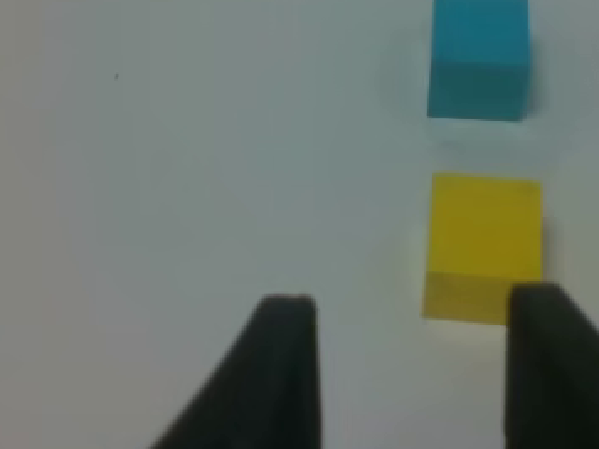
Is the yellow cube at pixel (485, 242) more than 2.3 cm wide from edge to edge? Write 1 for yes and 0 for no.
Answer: 1
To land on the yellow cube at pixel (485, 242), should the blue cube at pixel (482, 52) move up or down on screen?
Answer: down
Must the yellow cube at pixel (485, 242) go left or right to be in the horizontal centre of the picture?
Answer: left
